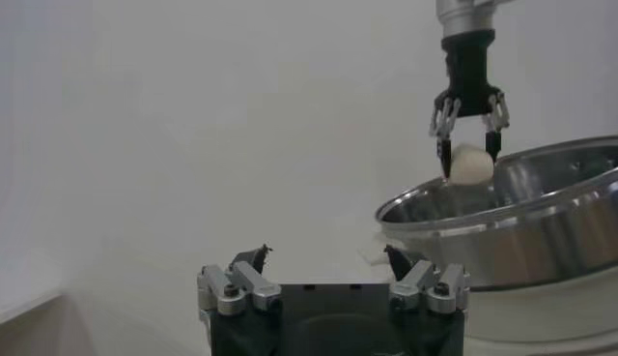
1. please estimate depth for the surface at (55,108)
0.622 metres.
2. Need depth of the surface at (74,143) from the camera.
0.630 metres.
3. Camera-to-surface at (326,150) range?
0.648 metres.
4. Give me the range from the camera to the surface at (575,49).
0.658 metres.
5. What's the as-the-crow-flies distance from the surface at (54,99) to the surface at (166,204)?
0.298 metres.
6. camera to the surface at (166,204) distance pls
0.648 metres.
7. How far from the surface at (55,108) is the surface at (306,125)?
0.498 metres.
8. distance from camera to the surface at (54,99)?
0.620 metres.
